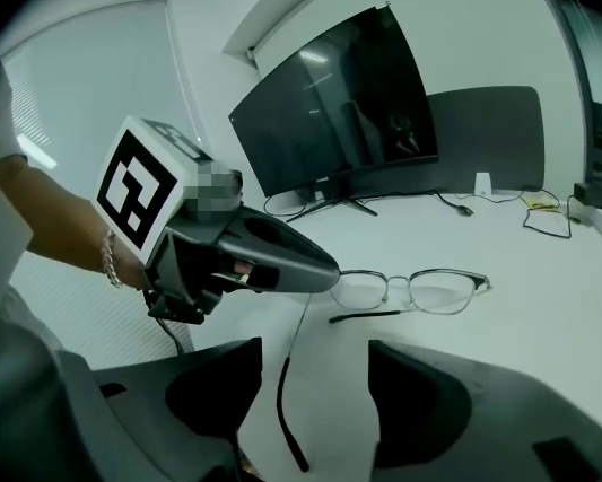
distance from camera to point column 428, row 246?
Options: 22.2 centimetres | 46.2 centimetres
22.2 centimetres
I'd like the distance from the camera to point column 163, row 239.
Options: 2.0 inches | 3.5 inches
3.5 inches
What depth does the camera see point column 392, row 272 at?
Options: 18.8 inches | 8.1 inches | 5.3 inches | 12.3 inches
8.1 inches
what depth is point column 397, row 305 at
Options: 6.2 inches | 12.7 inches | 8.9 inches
6.2 inches
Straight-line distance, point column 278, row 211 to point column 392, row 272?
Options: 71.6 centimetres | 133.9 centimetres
71.6 centimetres
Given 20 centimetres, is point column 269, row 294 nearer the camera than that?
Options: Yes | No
No
